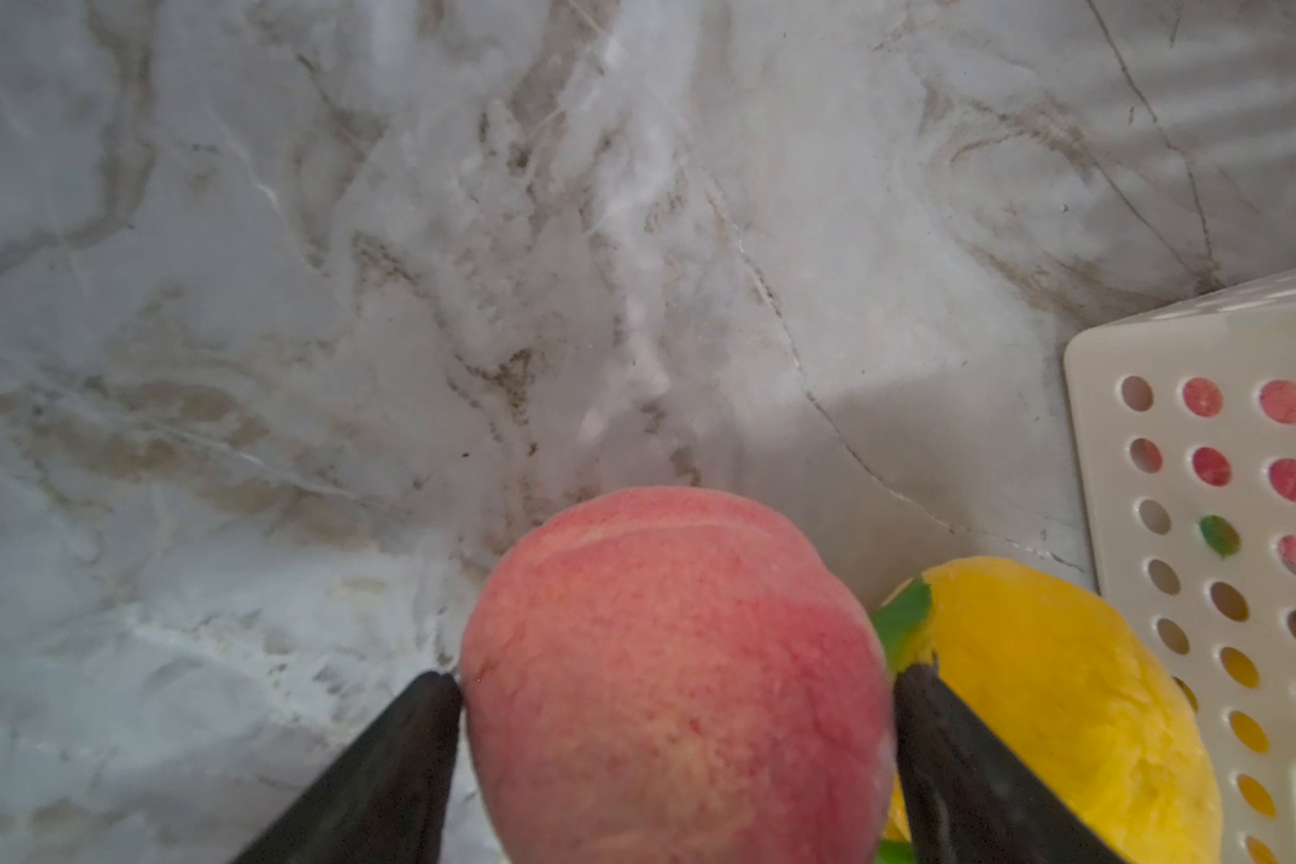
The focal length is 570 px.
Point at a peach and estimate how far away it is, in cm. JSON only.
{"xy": [671, 666], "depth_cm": 7.3}
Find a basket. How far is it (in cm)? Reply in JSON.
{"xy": [1292, 410], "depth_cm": 10.5}
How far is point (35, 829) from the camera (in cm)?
10.9
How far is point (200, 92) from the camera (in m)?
0.11
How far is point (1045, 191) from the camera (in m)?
0.16
